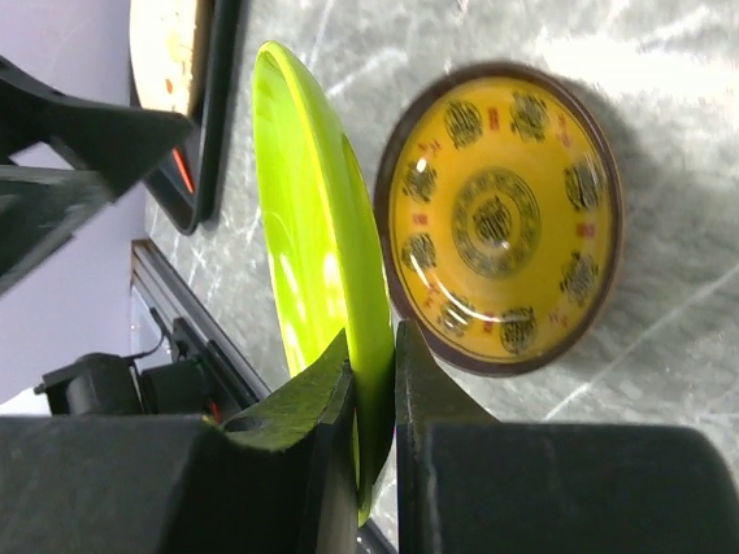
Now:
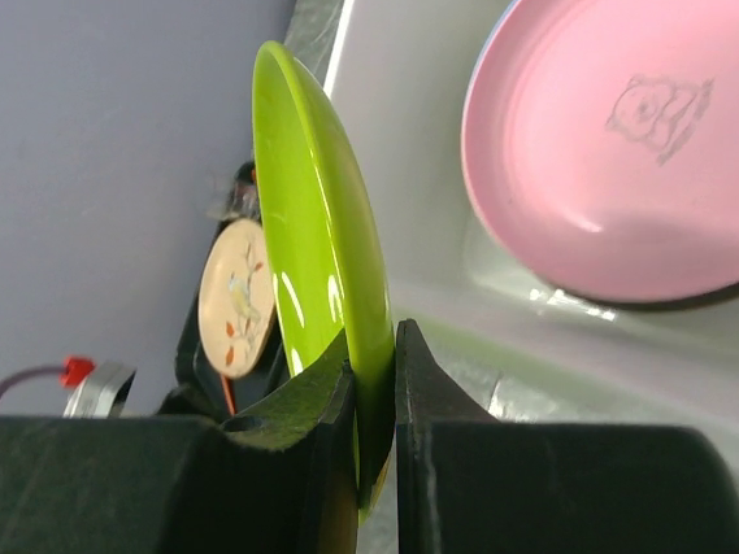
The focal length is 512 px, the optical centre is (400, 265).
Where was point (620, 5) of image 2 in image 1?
out of view
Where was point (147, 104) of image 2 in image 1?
out of view
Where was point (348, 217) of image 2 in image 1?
moved
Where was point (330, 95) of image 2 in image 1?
out of view
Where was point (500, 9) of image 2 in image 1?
out of view
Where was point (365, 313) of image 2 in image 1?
moved
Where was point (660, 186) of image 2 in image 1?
out of view
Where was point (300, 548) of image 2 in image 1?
on the gripper
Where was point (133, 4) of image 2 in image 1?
out of view
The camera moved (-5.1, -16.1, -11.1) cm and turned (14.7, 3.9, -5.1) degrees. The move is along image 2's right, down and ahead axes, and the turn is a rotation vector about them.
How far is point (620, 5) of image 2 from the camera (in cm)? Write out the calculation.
Same point in image 1: out of view, so can't triangulate
Depth ≈ 27.4 cm
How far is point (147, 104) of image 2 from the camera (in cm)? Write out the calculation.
Same point in image 1: out of view, so can't triangulate
Depth ≈ 66.6 cm
